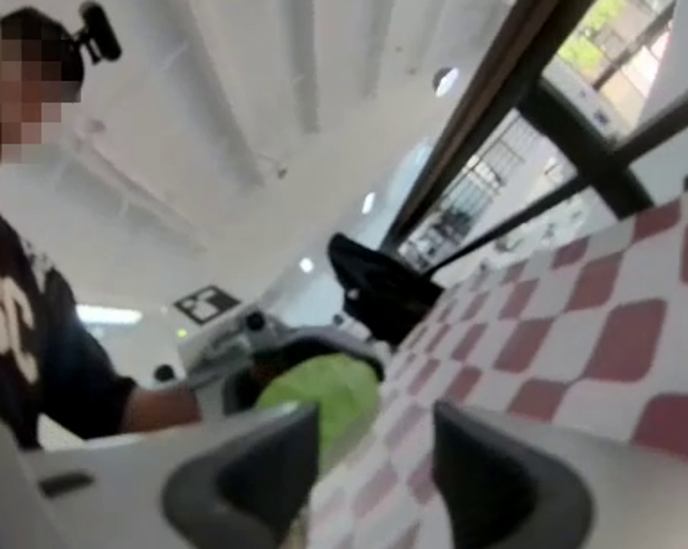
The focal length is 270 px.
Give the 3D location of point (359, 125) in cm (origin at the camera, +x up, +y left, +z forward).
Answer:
(316.2, -28.7, 529.1)

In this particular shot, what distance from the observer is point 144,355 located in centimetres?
400.4

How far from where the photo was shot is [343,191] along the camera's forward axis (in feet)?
17.186

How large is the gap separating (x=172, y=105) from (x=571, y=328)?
3.789m

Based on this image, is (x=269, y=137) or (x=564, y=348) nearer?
(x=564, y=348)

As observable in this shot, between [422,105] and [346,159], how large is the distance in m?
2.321

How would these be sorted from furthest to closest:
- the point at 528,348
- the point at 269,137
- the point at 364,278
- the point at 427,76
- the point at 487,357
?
1. the point at 427,76
2. the point at 269,137
3. the point at 364,278
4. the point at 487,357
5. the point at 528,348

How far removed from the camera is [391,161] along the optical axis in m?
5.340

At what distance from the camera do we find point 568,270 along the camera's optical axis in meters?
0.317

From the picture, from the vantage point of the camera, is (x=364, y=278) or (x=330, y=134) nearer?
(x=364, y=278)

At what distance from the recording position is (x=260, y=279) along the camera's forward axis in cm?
506.1

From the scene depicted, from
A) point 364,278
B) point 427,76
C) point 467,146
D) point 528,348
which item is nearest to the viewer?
point 528,348

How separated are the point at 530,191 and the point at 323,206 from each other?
15.833ft

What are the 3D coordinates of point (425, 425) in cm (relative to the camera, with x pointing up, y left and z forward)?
(-22.5, -11.8, 35.9)

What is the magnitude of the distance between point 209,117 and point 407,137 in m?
3.990

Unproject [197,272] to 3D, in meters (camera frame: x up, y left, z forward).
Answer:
(0.034, 2.845, 4.964)

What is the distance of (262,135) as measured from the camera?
4.255 meters

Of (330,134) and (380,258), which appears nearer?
(380,258)

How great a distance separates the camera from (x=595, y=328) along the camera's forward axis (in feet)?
0.680

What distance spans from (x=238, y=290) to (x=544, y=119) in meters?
5.292

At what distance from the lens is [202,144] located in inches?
132.01

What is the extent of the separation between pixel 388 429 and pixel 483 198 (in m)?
6.183

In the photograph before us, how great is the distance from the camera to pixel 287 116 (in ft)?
14.524
